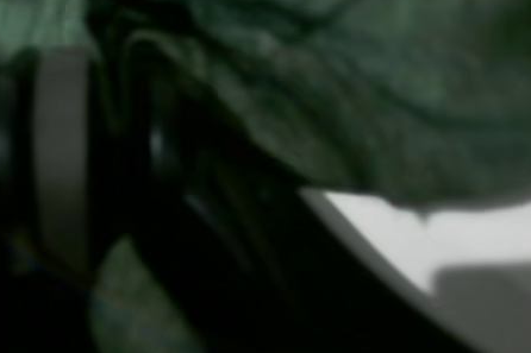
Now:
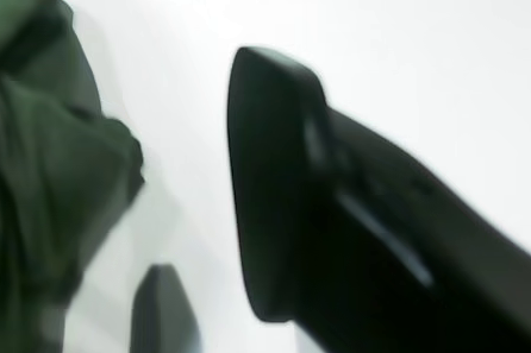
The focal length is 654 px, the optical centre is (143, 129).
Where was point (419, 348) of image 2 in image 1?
on the gripper
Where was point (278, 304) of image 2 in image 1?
on the gripper
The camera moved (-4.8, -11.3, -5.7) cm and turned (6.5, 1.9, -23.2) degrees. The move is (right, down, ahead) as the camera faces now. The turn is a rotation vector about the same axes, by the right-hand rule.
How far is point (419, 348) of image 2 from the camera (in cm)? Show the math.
Match in image 1: it moves with the camera, so can't triangulate
Depth by eye ≈ 6.6 cm
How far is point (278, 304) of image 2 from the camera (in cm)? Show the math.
Match in image 1: it moves with the camera, so can't triangulate
Depth by eye ≈ 9.2 cm
